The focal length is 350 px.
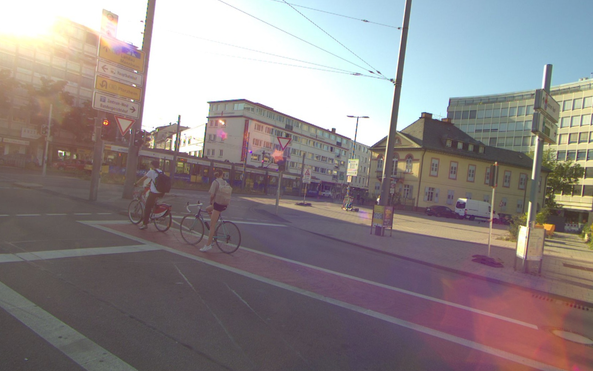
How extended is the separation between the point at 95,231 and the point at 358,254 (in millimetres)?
6652

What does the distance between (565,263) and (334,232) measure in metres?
8.55

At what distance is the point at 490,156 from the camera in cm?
5463

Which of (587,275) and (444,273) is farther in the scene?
(587,275)

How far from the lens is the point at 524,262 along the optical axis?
11614mm

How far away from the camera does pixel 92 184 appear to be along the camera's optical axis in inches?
893

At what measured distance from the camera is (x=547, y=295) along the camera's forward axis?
7.78m

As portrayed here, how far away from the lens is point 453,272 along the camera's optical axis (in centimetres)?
917

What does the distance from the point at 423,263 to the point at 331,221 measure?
9.66 meters

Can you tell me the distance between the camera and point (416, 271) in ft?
28.2

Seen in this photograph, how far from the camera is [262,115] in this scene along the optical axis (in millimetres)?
69872

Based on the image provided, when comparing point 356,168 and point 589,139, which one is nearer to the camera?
point 356,168

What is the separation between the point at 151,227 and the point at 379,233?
9.17 metres

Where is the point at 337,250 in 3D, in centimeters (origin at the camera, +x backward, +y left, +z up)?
(-1015, -120, -182)

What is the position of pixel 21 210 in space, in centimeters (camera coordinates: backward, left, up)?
(-954, 736, -66)

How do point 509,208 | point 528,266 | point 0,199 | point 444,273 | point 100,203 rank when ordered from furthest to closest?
1. point 509,208
2. point 100,203
3. point 0,199
4. point 528,266
5. point 444,273

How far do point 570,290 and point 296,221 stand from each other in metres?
11.4

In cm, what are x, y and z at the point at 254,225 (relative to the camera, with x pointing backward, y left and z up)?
(-1364, 163, -149)

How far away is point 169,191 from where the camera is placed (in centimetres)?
917

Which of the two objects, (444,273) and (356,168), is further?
(356,168)

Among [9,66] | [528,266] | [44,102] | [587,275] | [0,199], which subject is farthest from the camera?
[9,66]

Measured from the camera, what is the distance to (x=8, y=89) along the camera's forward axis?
39.7m

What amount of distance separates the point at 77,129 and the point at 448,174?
50864 mm
